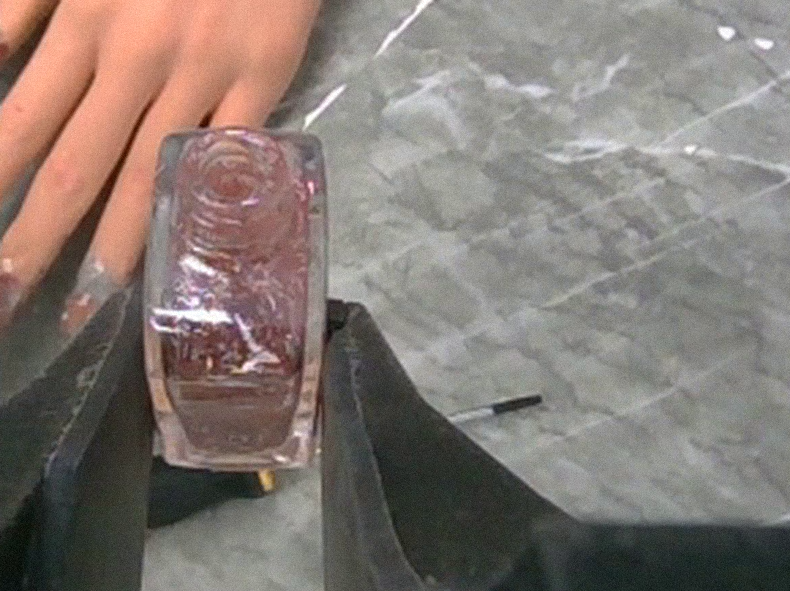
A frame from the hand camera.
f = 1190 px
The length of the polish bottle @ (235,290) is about 4 centimetres.
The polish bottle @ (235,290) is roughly 2 centimetres across.
